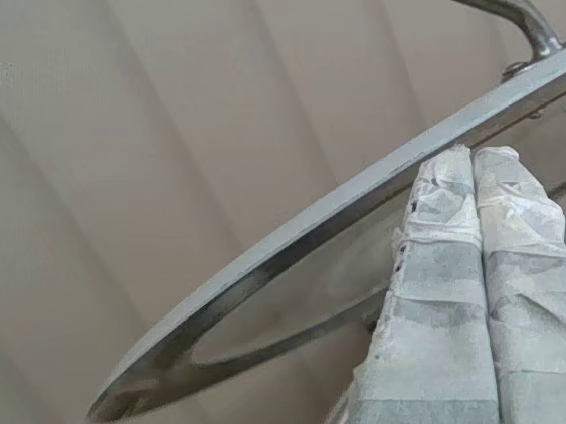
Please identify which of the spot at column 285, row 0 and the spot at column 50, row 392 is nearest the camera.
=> the spot at column 285, row 0
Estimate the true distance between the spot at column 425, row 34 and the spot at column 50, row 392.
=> 30.9 cm
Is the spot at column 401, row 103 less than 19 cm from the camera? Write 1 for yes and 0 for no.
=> 0
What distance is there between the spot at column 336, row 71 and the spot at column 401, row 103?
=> 5.0 cm
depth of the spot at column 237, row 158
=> 39.3 cm
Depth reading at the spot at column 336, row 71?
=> 38.7 cm
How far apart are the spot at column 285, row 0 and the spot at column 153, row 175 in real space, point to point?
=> 12.0 cm
